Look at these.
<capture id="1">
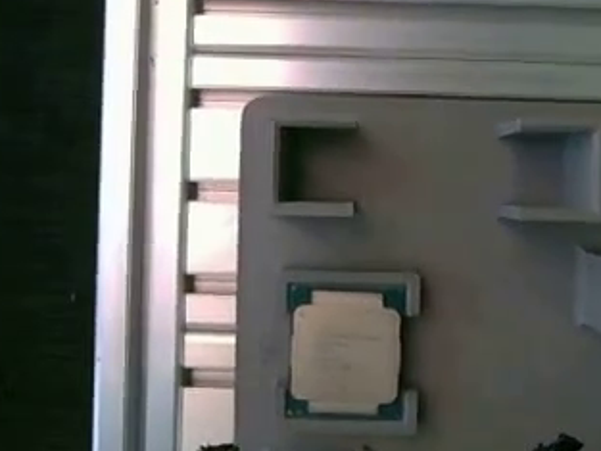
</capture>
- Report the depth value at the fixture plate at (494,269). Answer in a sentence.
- The camera is separated from the fixture plate at (494,269) by 318 mm.
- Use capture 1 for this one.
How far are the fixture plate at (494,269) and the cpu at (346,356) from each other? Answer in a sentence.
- Between the fixture plate at (494,269) and the cpu at (346,356), the distance is 72 mm.
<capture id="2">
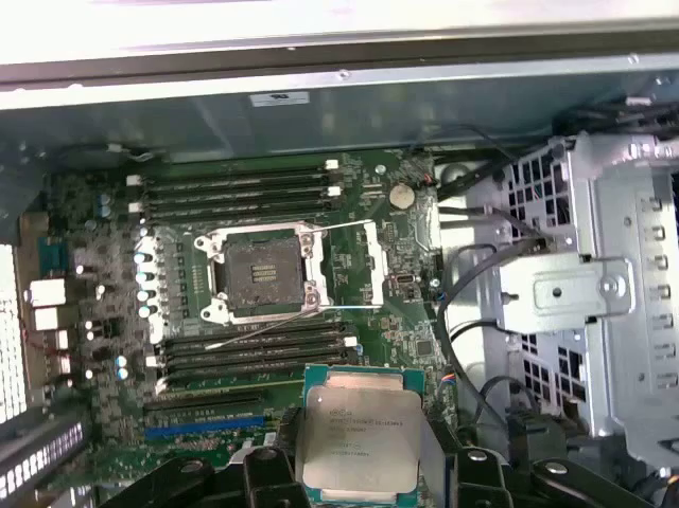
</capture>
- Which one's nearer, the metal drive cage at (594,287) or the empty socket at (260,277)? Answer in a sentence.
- From the camera's viewpoint, the closer of the metal drive cage at (594,287) and the empty socket at (260,277) is the metal drive cage.
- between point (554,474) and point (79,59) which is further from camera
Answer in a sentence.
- Of point (554,474) and point (79,59), the one with the larger depth is point (79,59).
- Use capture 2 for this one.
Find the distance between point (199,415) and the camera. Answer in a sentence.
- The camera is separated from point (199,415) by 325 mm.
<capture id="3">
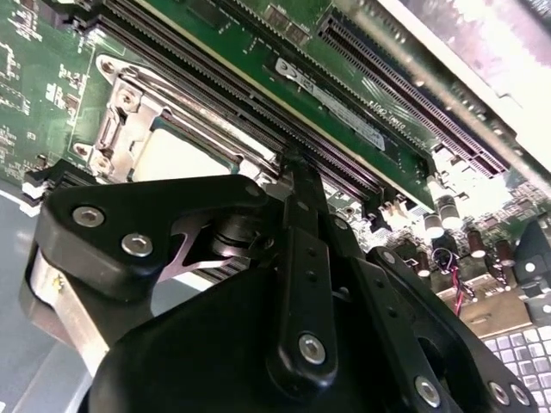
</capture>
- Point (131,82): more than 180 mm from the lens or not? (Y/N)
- N
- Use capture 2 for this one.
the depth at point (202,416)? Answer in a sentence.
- Point (202,416) is at a depth of 325 mm.
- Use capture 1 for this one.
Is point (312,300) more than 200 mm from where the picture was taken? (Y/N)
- Y
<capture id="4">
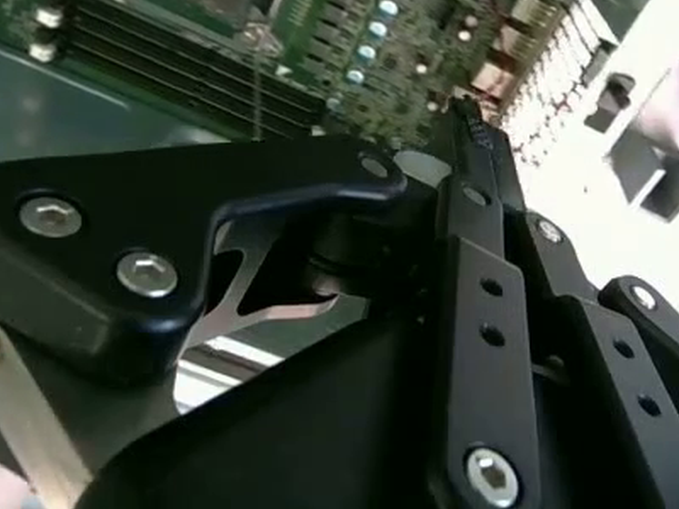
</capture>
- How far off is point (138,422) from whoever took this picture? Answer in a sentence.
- The image puts point (138,422) at a depth of 76 mm.
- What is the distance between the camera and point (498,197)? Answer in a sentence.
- The depth of point (498,197) is 127 mm.
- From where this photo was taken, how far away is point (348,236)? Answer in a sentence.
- From the look of it, point (348,236) is 111 mm from the camera.
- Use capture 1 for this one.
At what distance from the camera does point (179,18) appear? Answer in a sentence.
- The range from the camera to point (179,18) is 323 mm.
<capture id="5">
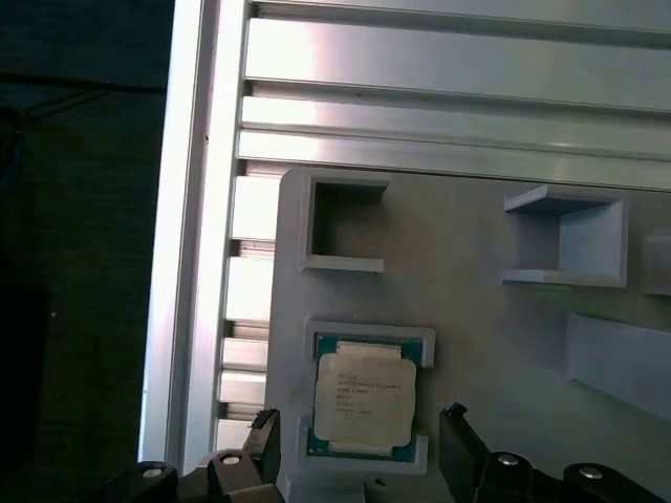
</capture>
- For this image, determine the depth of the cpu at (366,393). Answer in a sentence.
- Seen from the camera, the cpu at (366,393) lies at a depth of 180 mm.
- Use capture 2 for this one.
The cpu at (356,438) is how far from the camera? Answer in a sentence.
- The estimated depth of the cpu at (356,438) from the camera is 155 mm.
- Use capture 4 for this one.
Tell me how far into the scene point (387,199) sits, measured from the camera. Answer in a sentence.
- Point (387,199) lies at roughly 111 mm from the camera.
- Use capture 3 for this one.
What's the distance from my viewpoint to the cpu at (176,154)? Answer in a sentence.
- The range from the camera to the cpu at (176,154) is 156 mm.
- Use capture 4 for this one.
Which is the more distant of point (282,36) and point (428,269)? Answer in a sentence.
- Given point (282,36) and point (428,269), the farther one from the lens is point (282,36).
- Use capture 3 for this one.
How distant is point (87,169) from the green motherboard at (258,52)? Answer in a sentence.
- As the crow flies, the green motherboard at (258,52) to point (87,169) is 128 mm.
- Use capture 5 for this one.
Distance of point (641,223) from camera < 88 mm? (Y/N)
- N
